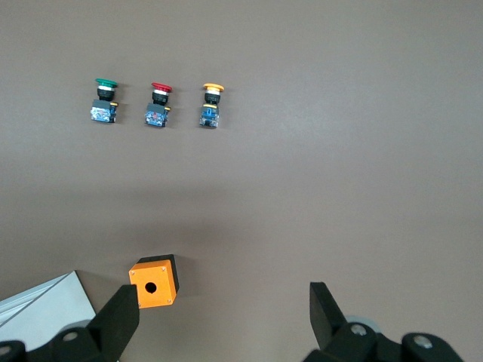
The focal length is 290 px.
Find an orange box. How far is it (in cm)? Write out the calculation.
Pixel: (153, 274)
Edges: (151, 257), (157, 305)
Size in pixels = √((157 - 151)² + (305 - 257)²) = 48 px
Actual size ≈ 9.2 cm
Distance from the camera = focal length × actual size / size in pixels = 290 × 9.2 / 48 = 55.6 cm
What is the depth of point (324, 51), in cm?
55.5
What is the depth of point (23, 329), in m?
0.438
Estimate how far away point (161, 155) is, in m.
0.579
